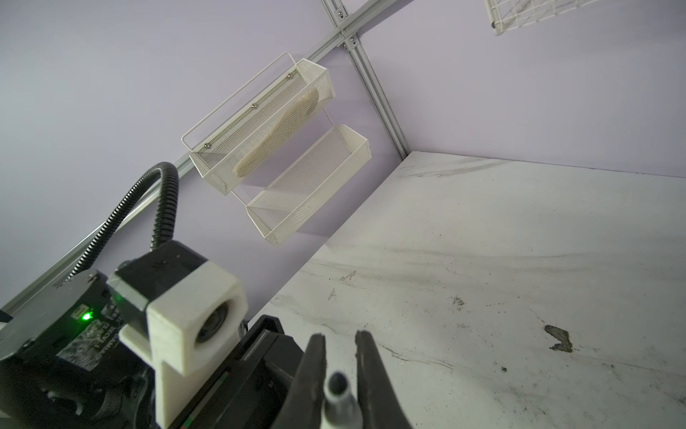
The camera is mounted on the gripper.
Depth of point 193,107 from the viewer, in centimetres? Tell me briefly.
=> The camera is separated from point 193,107 by 54.4cm.
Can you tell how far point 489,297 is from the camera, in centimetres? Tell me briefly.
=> The depth of point 489,297 is 36.3cm.
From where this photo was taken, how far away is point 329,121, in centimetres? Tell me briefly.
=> Relative to the camera, point 329,121 sits at a depth of 67.7cm.
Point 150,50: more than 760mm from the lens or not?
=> no
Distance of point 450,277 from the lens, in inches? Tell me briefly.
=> In camera coordinates, point 450,277 has a depth of 16.6in.
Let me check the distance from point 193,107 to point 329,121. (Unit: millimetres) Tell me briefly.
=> The estimated distance from point 329,121 to point 193,107 is 330mm.
